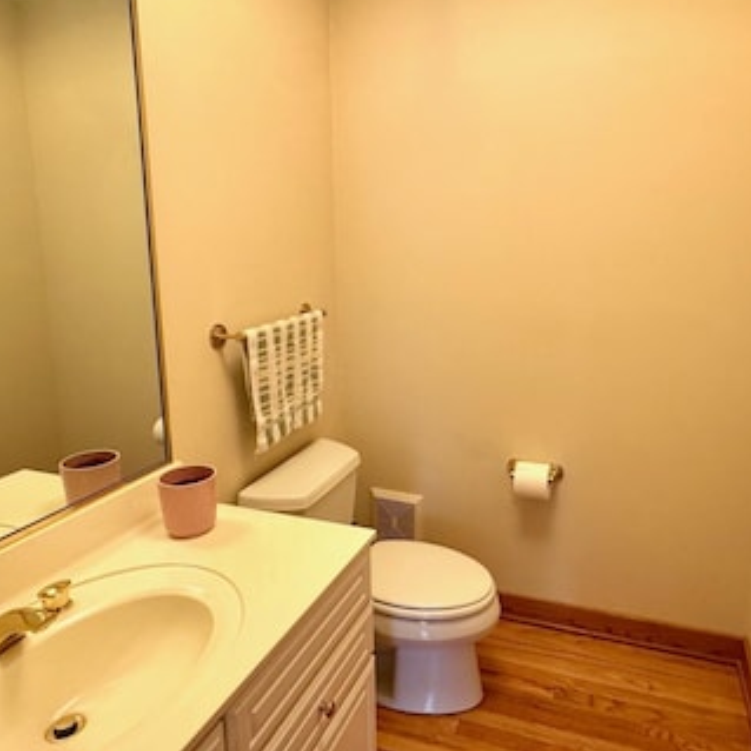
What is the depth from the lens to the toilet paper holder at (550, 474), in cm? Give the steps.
Edge pixels: (506, 467), (564, 476)
True span across the view ≈ 20.7 cm
Span in pixels = √((564 - 506)² + (476 - 467)²) = 59 px
Focal length ≈ 590 px
Distance from the camera = focal length × true span / span in pixels = 590 × 20.7 / 59 = 207.0 cm
